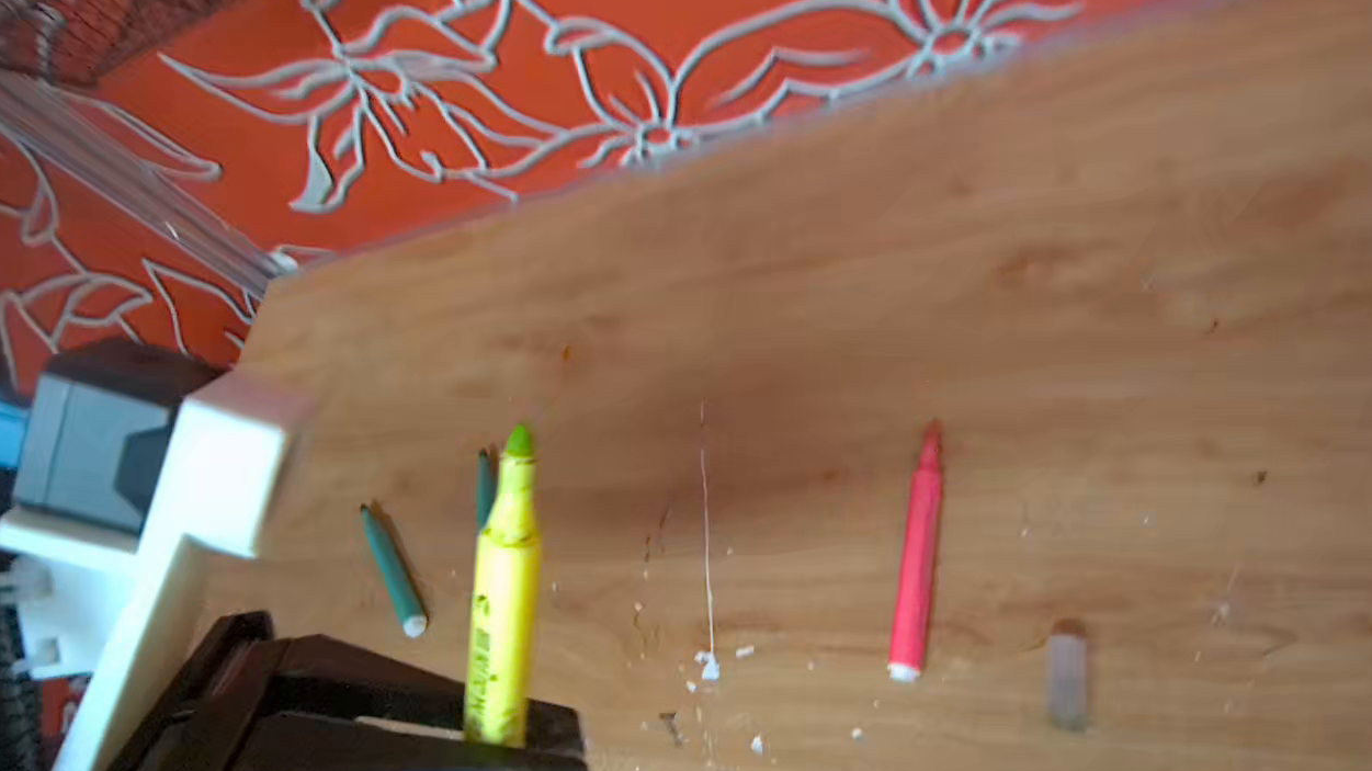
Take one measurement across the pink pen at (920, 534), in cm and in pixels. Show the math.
Actual size ≈ 12.8 cm
Opposite edges: (904, 681), (933, 422)
Size in the image = sqrt((933 - 904)^2 + (681 - 422)^2) = 261 px
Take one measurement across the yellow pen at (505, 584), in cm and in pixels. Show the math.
Actual size ≈ 7.5 cm
Opposite edges: (493, 743), (517, 427)
Size in the image = sqrt((517 - 493)^2 + (743 - 427)^2) = 317 px
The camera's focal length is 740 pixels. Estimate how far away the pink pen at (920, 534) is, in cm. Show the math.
Depth = focal length * actual size / size in the image = 740 * 12.8 / 261 = 36.3 cm
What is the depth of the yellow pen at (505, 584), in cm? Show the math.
Depth = focal length * actual size / size in the image = 740 * 7.5 / 317 = 17.5 cm
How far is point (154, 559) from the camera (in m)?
0.149
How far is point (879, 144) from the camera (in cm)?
50.1
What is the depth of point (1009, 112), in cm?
46.3
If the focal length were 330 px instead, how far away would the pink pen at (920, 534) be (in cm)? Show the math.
Depth = focal length * actual size / size in the image = 330 * 12.8 / 261 = 16.2 cm
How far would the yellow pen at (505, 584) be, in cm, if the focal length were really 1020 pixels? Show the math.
Depth = focal length * actual size / size in the image = 1020 * 7.5 / 317 = 24.1 cm
